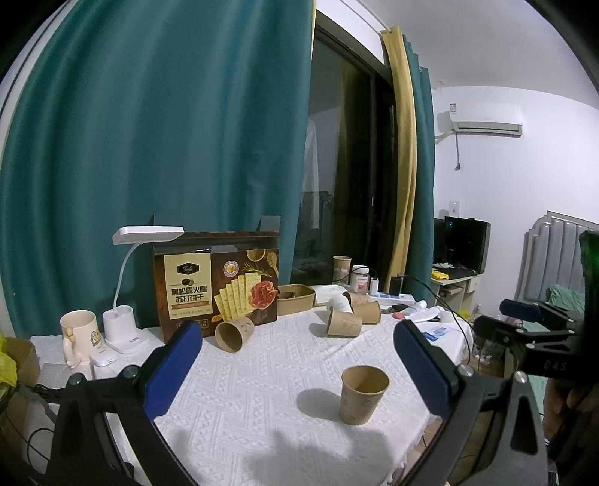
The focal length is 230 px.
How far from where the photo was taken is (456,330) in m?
0.578

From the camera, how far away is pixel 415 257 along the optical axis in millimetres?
1232

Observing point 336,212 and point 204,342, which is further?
point 336,212

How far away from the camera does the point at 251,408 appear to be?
317mm

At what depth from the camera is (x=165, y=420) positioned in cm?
24.6

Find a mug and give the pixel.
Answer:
(79, 331)

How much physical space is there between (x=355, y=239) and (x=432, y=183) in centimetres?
62.8

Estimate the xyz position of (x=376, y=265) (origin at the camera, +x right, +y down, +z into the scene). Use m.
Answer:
(0.509, 0.064, 1.414)

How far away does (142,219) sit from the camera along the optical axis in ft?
1.573

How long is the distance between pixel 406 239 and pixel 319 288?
2.407ft

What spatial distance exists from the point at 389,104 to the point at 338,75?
1.369ft

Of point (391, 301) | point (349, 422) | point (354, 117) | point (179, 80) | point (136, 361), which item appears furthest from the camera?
point (354, 117)

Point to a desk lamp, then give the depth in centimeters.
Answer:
(119, 325), 39.8 centimeters

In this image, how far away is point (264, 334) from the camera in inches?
22.97

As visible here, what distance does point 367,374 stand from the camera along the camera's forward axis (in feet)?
1.081

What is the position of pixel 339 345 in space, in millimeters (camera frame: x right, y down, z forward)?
(108, 228, 544)

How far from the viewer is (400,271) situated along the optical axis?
1.260m

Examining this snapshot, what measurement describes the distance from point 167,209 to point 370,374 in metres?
0.585

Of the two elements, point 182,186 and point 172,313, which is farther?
point 182,186
